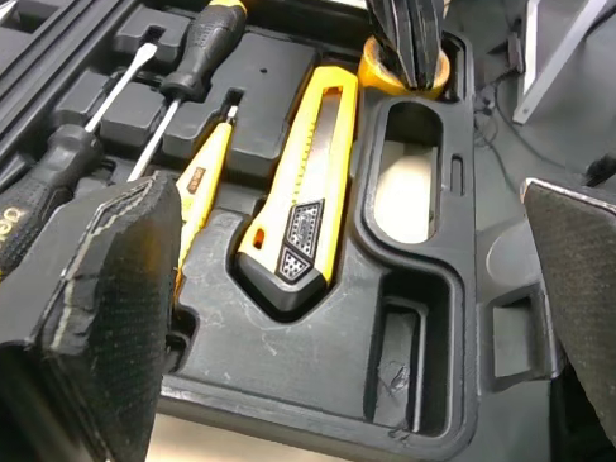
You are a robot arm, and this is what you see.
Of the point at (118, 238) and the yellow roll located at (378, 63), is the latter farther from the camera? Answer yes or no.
yes
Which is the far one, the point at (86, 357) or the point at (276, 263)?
point at (276, 263)
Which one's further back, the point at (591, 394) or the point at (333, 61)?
point at (333, 61)
